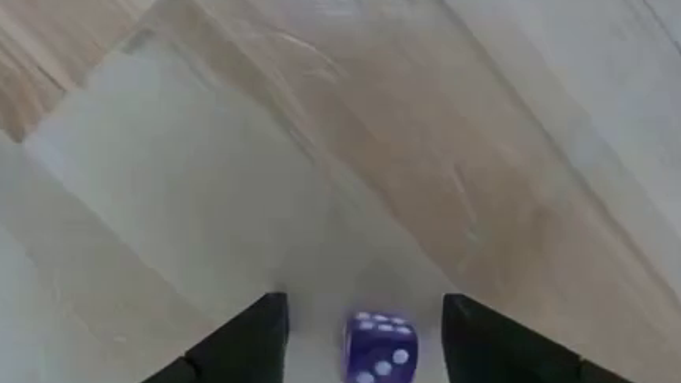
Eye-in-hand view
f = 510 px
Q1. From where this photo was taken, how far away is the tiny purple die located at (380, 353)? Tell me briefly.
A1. The tiny purple die located at (380, 353) sits about 0.102 metres away.

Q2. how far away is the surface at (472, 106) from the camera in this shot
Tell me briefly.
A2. It's about 0.103 metres away.

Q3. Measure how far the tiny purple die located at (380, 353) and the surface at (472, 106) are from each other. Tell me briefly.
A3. Approximately 0.052 metres.

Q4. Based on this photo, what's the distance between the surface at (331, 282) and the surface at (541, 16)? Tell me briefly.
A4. About 0.066 metres apart.

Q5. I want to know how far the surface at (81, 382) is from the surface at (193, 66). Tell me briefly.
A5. Roughly 0.070 metres.

